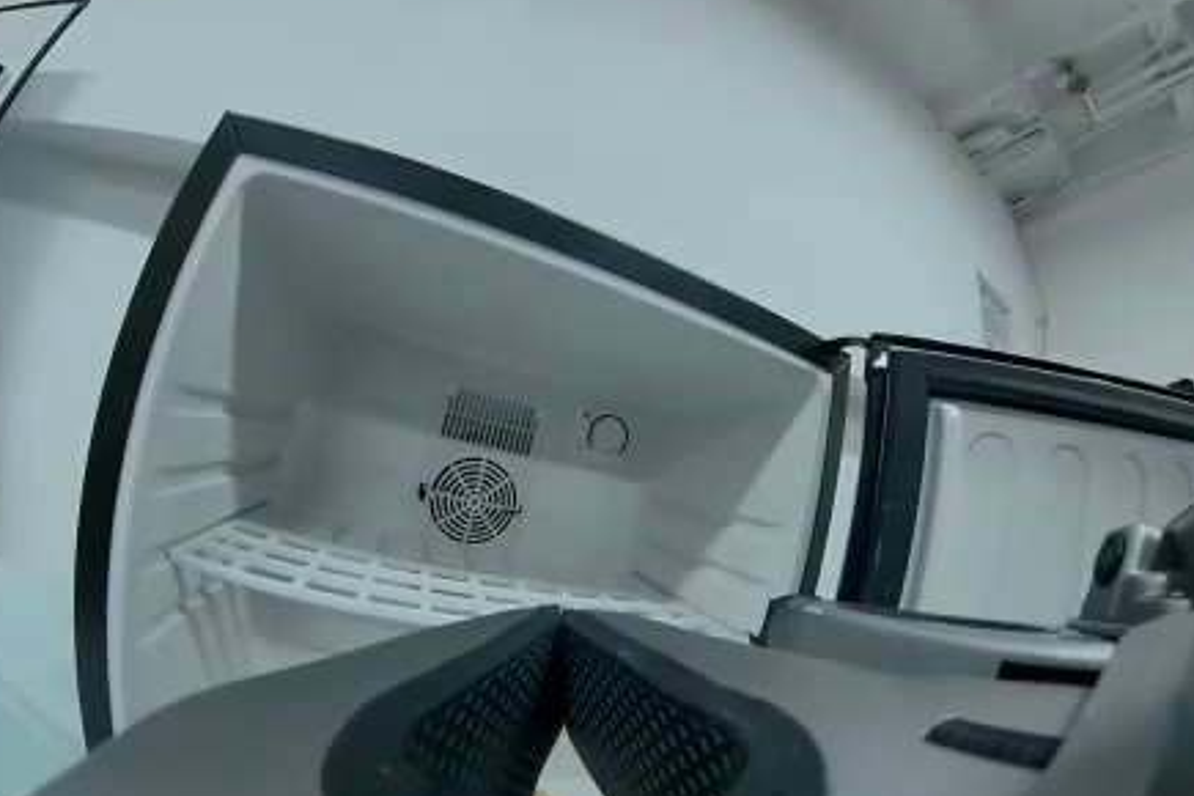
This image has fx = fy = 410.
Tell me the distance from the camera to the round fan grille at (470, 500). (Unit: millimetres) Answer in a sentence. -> From the viewpoint of this photo, the round fan grille at (470, 500) is 370 mm away.
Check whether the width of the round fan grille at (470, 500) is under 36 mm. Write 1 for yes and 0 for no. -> 0
